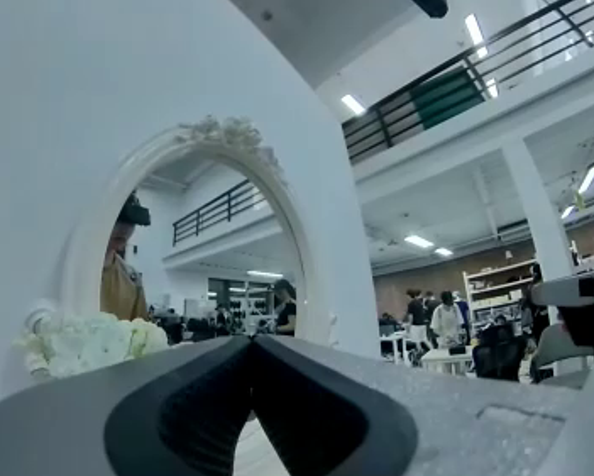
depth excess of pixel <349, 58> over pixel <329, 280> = 10.8 ft
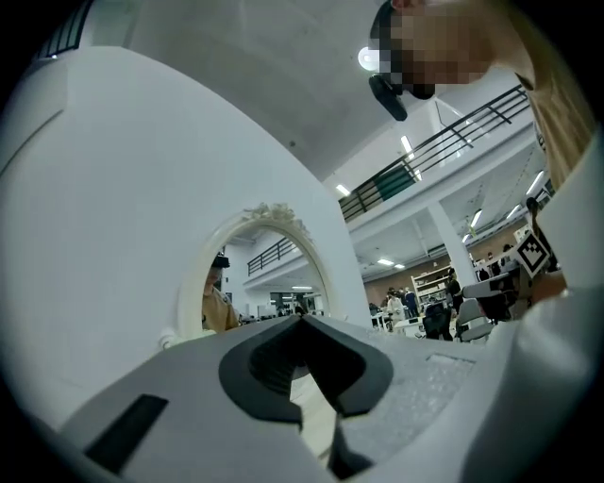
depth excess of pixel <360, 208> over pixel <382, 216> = 1.7 ft
